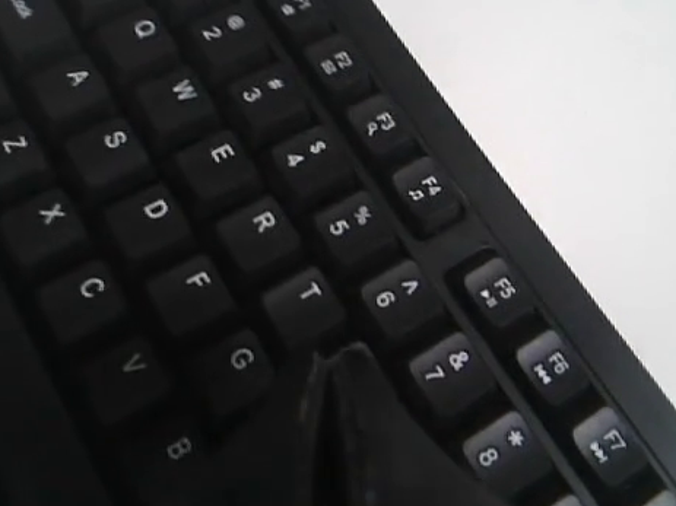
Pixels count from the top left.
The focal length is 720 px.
| gripper advance to level with the keyboard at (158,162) (cm) | 5.5 |
| the keyboard side relative to gripper (left/right) | left |
